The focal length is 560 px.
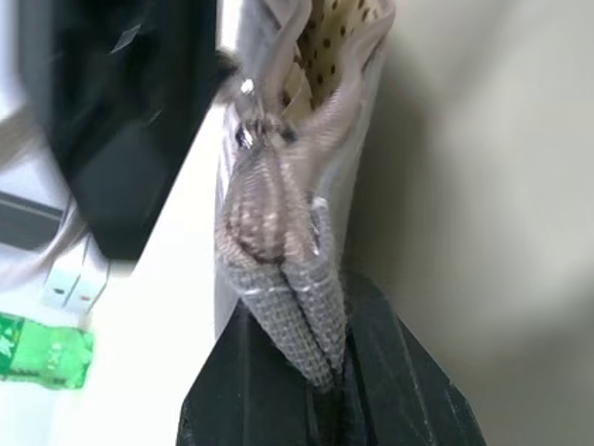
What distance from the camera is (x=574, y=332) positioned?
3.65 inches

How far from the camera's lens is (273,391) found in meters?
0.06

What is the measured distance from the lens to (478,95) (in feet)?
0.43

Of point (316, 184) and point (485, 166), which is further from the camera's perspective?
point (485, 166)

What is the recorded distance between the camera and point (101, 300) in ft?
1.78

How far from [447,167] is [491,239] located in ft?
0.09

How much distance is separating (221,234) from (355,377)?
24mm

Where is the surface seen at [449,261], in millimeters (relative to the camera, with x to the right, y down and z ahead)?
(33, 8, 124)

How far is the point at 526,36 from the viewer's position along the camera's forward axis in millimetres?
124

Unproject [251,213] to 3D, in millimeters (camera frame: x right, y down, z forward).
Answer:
(-6, -1, 68)

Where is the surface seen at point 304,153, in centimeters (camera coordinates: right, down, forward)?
(0.1, -0.9, 7.4)

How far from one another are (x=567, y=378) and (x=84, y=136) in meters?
0.08

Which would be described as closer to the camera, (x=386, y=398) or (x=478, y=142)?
(x=386, y=398)

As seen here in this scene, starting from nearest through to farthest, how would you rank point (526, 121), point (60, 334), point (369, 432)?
1. point (369, 432)
2. point (526, 121)
3. point (60, 334)

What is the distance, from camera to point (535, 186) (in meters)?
0.11

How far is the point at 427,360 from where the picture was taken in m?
0.07

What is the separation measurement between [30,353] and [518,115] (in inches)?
18.42

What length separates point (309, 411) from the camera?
0.205ft

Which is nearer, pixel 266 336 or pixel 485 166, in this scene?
pixel 266 336

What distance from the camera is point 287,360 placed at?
0.07 metres

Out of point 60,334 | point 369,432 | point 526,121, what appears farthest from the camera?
point 60,334

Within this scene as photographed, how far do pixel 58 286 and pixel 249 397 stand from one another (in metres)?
0.54

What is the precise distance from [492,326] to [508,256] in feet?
0.04
